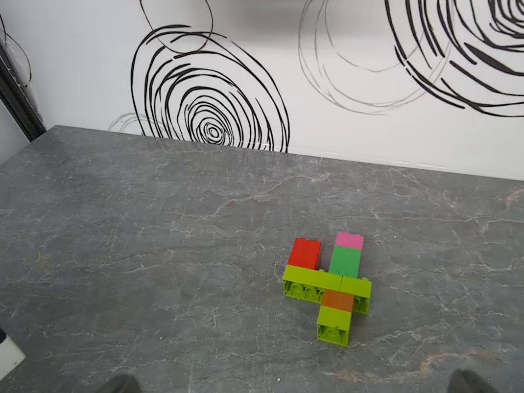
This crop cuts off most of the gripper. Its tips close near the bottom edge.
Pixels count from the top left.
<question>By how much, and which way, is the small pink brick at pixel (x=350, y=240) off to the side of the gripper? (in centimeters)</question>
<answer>6.5 centimeters right</answer>
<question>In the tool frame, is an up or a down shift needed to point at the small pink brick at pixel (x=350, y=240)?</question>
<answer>down</answer>
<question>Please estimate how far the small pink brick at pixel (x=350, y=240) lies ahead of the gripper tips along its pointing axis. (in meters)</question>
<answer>0.270 meters</answer>
